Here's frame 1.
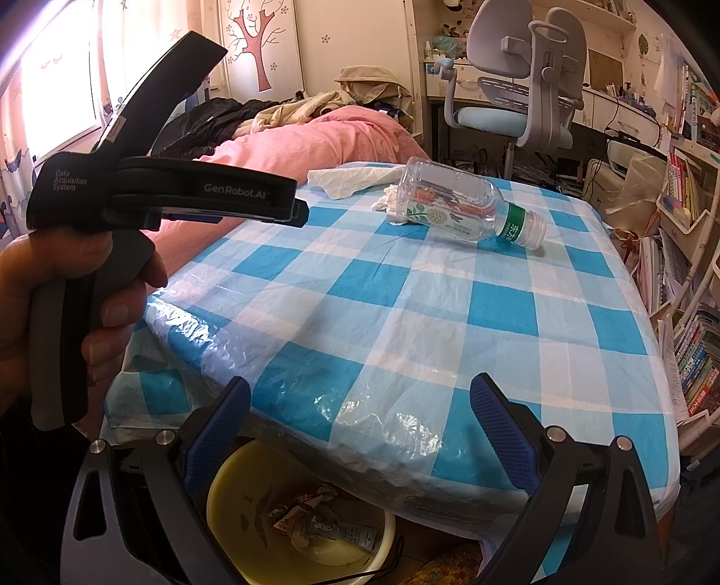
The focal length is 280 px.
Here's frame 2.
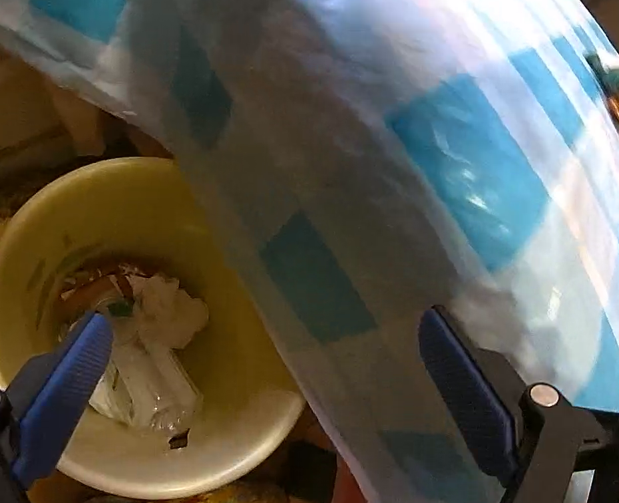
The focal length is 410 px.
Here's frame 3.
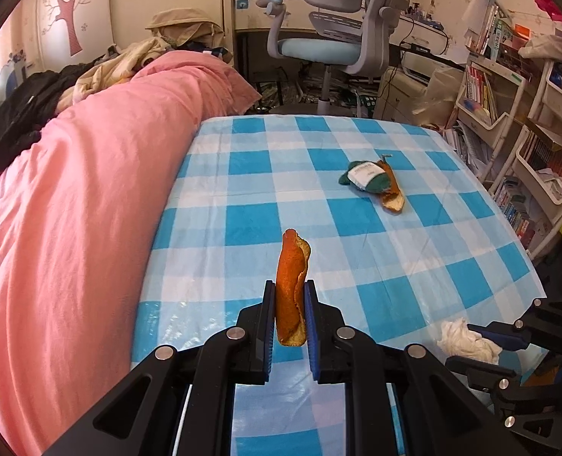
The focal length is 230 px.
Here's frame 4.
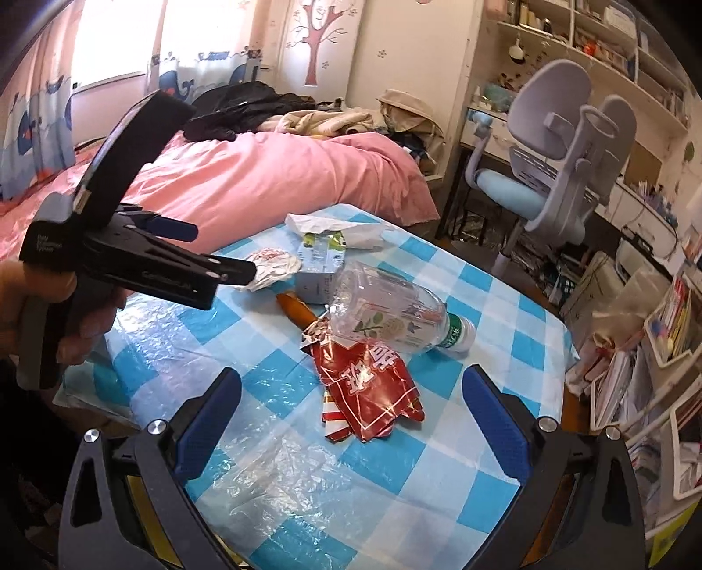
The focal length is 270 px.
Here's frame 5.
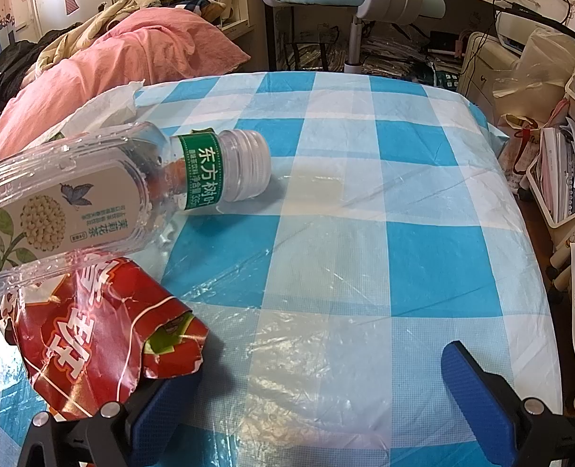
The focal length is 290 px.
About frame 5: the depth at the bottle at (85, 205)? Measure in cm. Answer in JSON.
{"estimate_cm": 9.7}
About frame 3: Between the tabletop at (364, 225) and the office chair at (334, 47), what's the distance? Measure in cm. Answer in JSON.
{"estimate_cm": 61.8}
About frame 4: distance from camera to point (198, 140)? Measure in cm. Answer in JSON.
{"estimate_cm": 80.0}
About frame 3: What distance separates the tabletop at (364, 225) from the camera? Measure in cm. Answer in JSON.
{"estimate_cm": 24.1}
